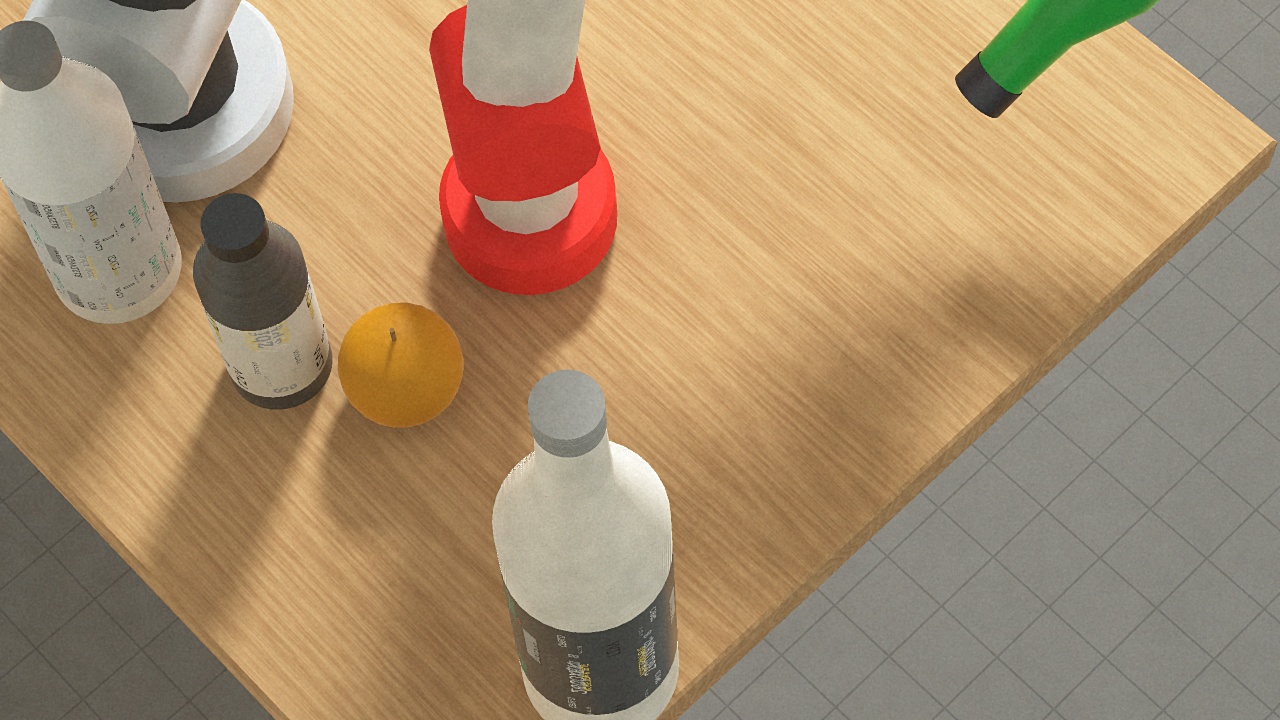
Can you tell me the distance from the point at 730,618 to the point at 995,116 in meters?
0.284

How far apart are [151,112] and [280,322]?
0.142 m

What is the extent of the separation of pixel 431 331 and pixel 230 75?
0.189 meters

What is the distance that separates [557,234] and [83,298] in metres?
0.244

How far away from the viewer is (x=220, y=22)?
4.482 feet

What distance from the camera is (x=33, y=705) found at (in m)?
2.021

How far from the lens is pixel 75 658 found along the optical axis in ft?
6.680

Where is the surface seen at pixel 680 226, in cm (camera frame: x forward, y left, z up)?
(143.9, -2.1, 7.0)

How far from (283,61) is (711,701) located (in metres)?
0.727

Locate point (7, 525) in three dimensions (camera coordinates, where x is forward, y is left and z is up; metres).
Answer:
(2.084, 0.479, -0.125)

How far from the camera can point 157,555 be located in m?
1.367

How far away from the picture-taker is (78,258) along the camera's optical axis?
1360 millimetres

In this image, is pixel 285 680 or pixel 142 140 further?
pixel 142 140

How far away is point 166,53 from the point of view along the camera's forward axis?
1.331m

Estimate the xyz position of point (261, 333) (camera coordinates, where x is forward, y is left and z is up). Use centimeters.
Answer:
(132.3, 18.2, 1.3)

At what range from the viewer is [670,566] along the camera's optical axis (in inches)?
47.05

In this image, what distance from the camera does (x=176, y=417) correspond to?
140.0 cm

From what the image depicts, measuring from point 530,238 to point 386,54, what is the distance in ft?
0.529

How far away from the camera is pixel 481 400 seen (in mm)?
1399
